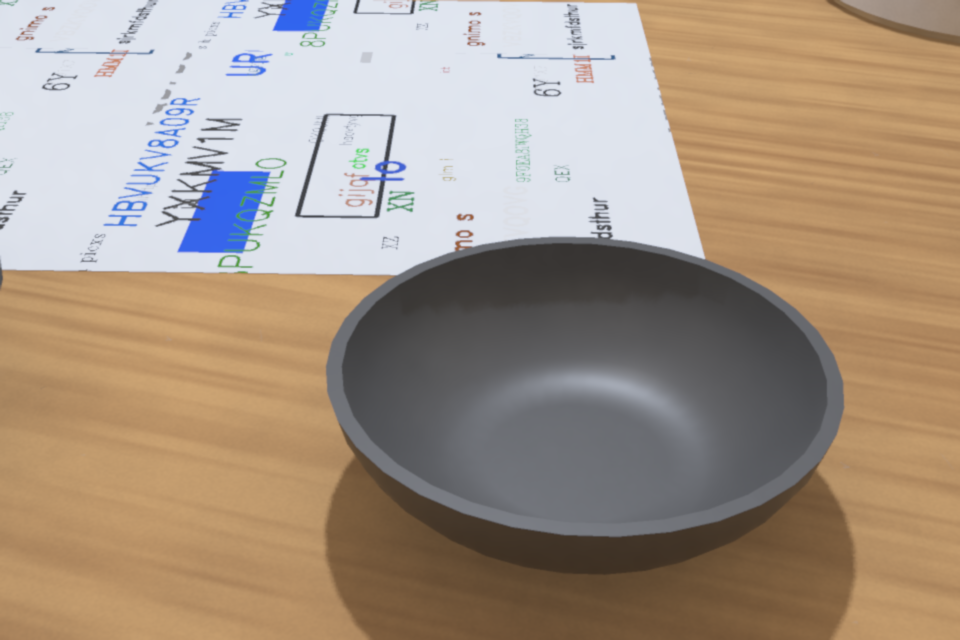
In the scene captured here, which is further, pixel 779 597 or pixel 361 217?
pixel 361 217

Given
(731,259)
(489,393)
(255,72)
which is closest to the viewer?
(489,393)

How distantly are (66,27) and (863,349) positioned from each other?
1.054 ft

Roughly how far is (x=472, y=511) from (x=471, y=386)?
68 millimetres

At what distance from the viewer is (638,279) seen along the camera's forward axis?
0.915 ft

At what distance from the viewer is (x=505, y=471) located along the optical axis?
0.251m

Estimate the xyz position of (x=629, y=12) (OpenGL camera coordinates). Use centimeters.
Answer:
(5.8, 11.9, -48.8)

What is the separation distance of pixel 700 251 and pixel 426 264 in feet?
0.306

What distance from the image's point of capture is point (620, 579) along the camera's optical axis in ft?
0.760

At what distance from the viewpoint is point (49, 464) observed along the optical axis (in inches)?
10.16

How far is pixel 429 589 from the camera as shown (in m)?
0.229

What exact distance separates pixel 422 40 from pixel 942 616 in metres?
0.301

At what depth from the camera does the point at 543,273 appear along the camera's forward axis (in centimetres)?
28.1

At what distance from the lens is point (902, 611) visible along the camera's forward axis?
22.6 centimetres

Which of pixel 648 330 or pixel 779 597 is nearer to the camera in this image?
pixel 779 597

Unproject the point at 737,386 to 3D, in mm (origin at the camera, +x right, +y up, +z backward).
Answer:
(54, -14, -263)

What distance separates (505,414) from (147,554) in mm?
78

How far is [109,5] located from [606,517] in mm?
341

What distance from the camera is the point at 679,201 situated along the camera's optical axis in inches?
14.04

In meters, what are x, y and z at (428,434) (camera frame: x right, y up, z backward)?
(-0.010, -0.023, -0.257)

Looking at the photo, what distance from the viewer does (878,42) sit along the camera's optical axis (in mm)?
464

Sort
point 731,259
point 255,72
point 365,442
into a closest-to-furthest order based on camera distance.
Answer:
point 365,442 → point 731,259 → point 255,72

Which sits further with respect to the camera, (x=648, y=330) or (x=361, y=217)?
(x=361, y=217)
